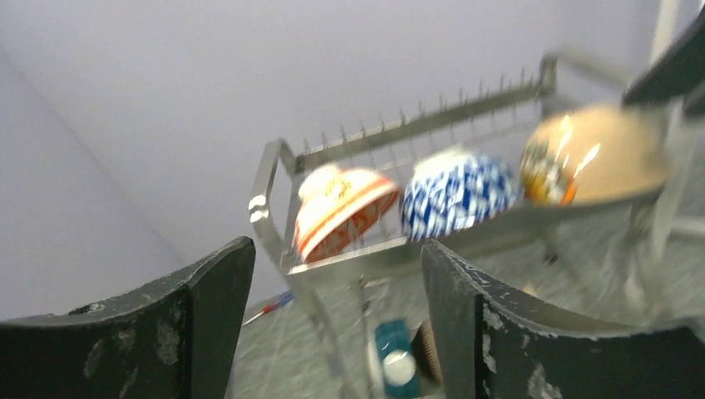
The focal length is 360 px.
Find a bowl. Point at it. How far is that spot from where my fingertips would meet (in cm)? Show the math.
Where the fingertips would meet: pixel (336, 244), depth ≈ 14.9 cm
Bowl: pixel (594, 160), depth ≈ 27.0 cm
Ahead = object depth − fingertip depth = 27.0 − 14.9 = 12.1 cm
Right of the fingertips ≈ 19.0 cm
Down from the fingertips ≈ -4.9 cm
Distance = √(ahead² + right² + down²) = √(12.1² + 19.0² + (-4.9)²) = 23.1 cm
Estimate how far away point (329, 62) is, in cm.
63.7
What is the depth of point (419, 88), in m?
0.698
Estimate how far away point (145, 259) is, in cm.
64.8
